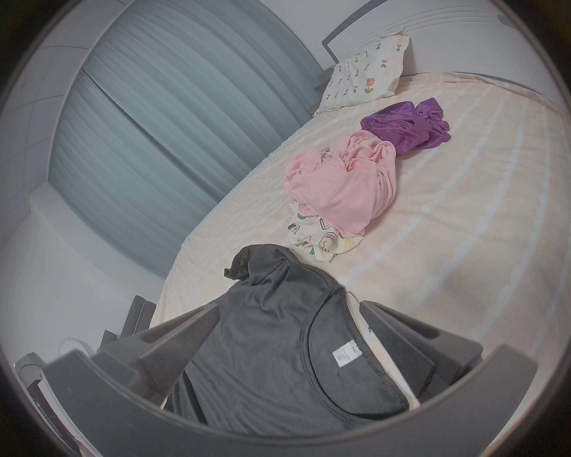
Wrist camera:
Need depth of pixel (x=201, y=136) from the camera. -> 1158 mm.
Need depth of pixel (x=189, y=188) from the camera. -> 1395 mm.
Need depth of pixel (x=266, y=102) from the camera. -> 1108 mm.
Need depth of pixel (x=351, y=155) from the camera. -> 221 mm.
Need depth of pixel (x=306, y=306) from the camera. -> 208 mm.
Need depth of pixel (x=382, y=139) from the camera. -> 241 mm.
